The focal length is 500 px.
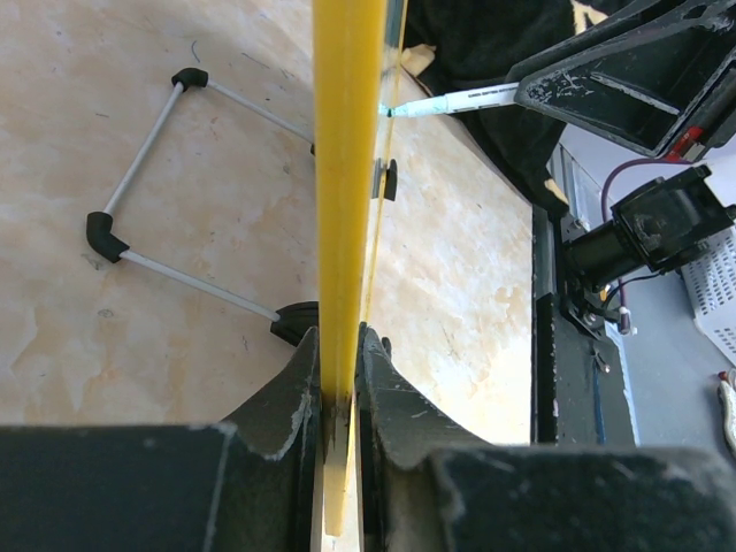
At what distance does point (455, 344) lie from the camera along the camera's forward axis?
14.73 inches

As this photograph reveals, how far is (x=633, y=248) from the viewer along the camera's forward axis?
521 millimetres

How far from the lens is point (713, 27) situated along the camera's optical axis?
227 millimetres

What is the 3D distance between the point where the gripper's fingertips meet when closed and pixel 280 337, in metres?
0.126

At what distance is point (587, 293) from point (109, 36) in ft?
1.646

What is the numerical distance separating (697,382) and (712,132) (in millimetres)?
577

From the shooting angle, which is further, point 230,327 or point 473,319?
point 473,319

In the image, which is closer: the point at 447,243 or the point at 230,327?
the point at 230,327

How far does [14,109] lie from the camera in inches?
8.90

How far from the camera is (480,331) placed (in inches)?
15.90

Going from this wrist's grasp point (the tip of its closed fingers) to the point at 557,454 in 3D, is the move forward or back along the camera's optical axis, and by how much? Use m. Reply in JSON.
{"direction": "back", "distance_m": 0.114}

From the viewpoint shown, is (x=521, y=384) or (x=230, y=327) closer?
(x=230, y=327)

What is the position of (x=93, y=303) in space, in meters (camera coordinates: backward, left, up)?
(-0.209, 0.120, -0.012)

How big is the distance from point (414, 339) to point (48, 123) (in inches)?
9.79

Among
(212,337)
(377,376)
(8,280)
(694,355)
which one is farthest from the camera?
(694,355)

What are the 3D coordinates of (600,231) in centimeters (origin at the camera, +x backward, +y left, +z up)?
(-55.3, -25.2, 4.8)

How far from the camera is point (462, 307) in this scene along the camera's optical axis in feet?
1.325

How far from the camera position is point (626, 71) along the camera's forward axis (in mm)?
245

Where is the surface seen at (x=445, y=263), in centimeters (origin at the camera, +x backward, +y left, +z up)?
(-41.9, -6.4, 1.0)

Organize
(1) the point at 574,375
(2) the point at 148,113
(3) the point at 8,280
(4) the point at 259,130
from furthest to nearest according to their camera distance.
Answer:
(1) the point at 574,375
(4) the point at 259,130
(2) the point at 148,113
(3) the point at 8,280

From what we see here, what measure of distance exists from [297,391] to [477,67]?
1.738ft

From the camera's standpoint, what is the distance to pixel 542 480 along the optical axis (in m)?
0.033

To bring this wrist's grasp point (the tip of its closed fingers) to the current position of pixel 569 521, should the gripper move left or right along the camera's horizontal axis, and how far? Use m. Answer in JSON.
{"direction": "right", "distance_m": 0.021}

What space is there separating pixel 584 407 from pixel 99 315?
1.330 feet

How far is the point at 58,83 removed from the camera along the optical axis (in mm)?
248

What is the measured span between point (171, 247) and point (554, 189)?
0.512m

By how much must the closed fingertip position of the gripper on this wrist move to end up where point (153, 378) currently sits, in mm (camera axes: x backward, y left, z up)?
(-63, 85, -26)
